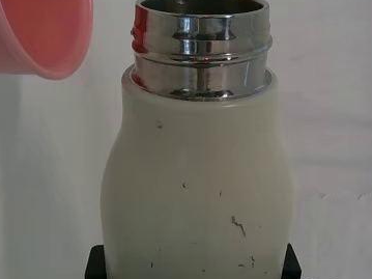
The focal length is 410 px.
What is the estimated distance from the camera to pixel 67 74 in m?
0.140

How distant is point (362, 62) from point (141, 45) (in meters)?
0.401

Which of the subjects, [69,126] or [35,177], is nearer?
[35,177]

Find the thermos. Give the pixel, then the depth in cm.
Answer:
(198, 213), 12.2 cm

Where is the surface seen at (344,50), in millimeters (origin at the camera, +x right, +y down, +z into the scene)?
(178, -100, 458)

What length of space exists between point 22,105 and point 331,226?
1.141 feet

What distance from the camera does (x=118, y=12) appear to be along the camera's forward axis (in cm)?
41.1

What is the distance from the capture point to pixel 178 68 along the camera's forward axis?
0.110 metres

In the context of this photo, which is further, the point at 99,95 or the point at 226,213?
the point at 99,95

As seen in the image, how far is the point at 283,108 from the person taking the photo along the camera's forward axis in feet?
1.543

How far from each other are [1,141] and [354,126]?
0.365 metres

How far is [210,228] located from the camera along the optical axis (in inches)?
4.89

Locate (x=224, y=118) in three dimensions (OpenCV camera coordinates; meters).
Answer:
(0.010, -0.006, 0.113)

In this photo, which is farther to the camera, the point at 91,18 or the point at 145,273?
the point at 91,18

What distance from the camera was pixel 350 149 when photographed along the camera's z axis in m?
0.449

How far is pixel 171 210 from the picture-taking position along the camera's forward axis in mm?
123

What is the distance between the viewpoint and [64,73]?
0.138m

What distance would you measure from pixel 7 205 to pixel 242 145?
0.543 ft
